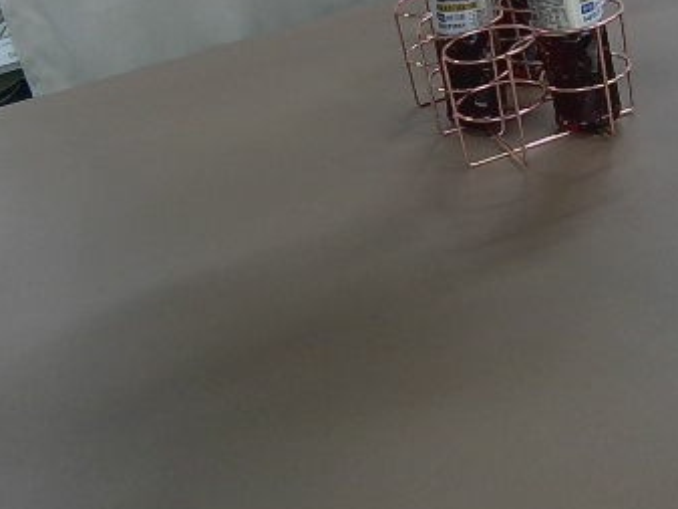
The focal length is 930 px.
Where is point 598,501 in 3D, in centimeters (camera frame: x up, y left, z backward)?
(-13.3, -13.9, -50.2)

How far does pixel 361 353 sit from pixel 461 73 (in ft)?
1.157

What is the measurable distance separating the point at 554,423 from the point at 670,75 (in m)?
0.507

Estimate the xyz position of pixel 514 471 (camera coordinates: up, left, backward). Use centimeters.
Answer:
(-12.4, -10.0, -53.7)

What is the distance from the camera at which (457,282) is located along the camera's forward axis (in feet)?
2.334

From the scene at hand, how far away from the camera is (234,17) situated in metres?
1.960

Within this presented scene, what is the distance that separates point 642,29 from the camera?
104.6 cm

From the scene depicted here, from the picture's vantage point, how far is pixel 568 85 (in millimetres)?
847

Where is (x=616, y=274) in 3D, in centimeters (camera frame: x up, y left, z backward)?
(-1.5, -20.2, -66.6)

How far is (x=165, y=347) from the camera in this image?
29.33 inches

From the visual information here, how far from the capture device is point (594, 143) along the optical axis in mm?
839

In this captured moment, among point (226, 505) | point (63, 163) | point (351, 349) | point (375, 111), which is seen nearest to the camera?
point (226, 505)

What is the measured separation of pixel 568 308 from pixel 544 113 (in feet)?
1.080

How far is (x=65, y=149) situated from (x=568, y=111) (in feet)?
2.097

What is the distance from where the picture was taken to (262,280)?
791 mm

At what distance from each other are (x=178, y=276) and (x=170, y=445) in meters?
0.222

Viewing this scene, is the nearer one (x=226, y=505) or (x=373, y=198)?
(x=226, y=505)

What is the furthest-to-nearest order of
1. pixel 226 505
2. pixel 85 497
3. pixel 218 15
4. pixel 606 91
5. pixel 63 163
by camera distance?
1. pixel 218 15
2. pixel 63 163
3. pixel 606 91
4. pixel 85 497
5. pixel 226 505

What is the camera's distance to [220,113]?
45.57 inches

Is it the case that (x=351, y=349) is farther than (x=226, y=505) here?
Yes

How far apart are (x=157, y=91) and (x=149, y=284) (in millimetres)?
530

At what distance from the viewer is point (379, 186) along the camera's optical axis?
0.882 metres
